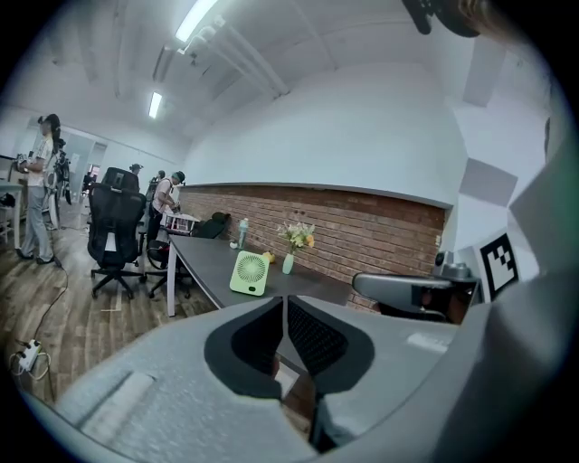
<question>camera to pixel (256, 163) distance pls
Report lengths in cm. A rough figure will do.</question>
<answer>Maybe 146 centimeters.</answer>
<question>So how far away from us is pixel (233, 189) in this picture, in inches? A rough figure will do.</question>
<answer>It's roughly 73 inches from the lens.</answer>
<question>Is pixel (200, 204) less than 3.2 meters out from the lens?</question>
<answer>yes</answer>
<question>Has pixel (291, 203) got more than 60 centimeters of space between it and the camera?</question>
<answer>yes</answer>
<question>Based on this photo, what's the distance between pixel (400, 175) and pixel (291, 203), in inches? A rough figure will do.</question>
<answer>Straight line: 36 inches.</answer>
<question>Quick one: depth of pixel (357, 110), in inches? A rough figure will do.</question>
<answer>Roughly 35 inches.</answer>
